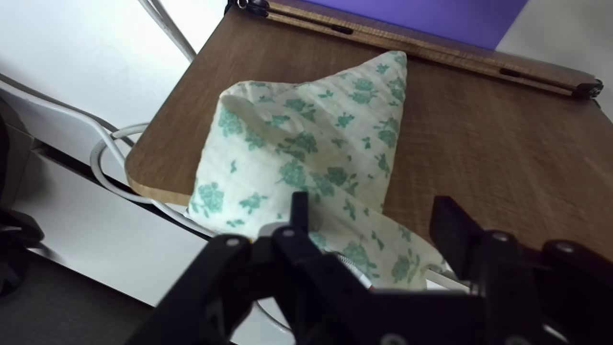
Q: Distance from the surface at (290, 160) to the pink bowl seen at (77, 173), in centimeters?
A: Pink bowl not visible
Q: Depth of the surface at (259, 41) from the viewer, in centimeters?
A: 31.5 centimeters
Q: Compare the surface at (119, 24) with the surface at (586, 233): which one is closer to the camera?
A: The surface at (586, 233)
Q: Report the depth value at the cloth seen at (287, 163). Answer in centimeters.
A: 16.5 centimeters
